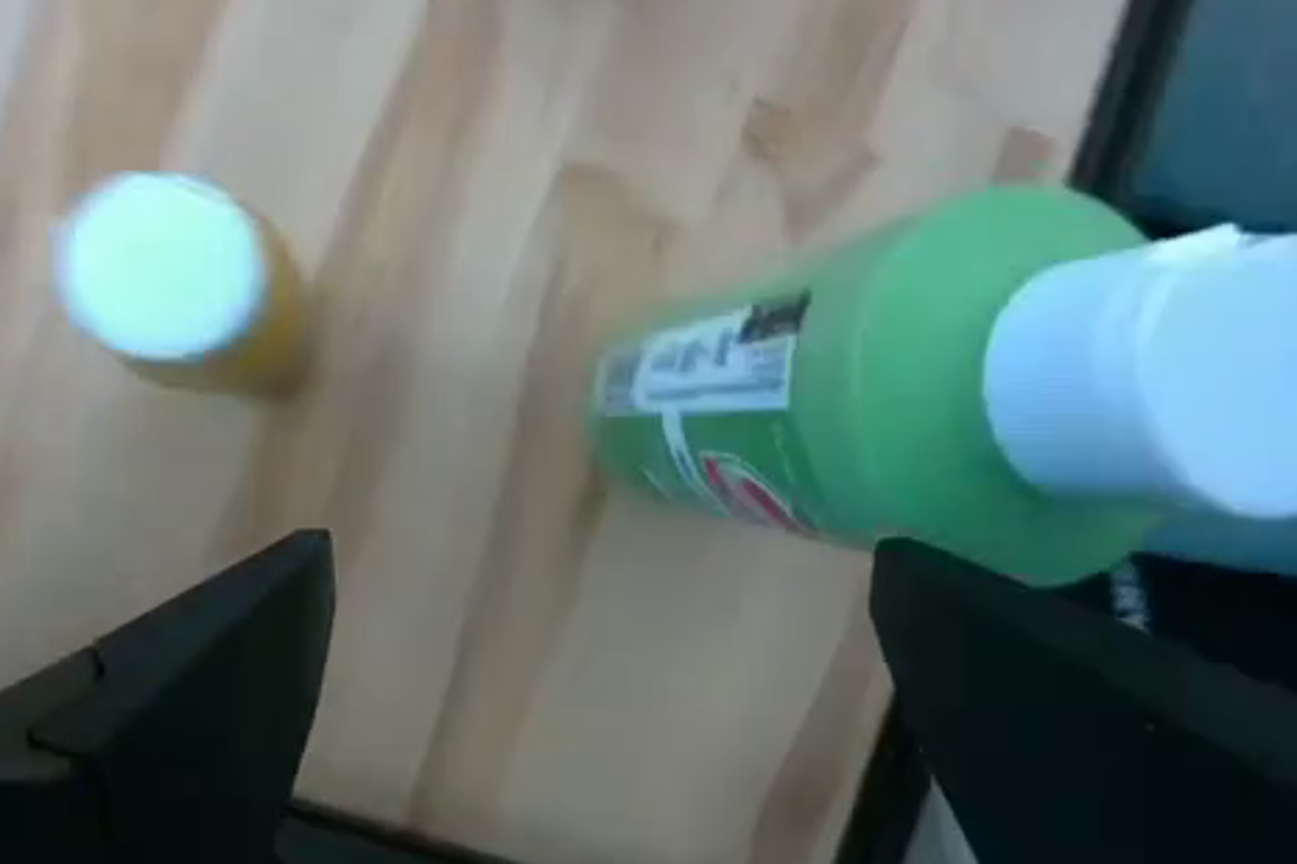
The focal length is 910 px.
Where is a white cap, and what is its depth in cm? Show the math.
Location: (1183, 364)
Edge pixels: (1169, 501), (1204, 232)
Span in the image = sqrt((1204 - 1169)**2 + (501 - 232)**2) = 271 px
Real span ~ 2.6 cm
Distance from the camera = focal length * real span / span in the image = 910 * 2.6 / 271 = 8.7 cm
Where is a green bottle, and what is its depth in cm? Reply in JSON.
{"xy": [786, 395], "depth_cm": 12.6}
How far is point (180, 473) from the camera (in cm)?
22.0
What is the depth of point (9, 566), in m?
0.213
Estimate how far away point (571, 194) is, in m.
0.236
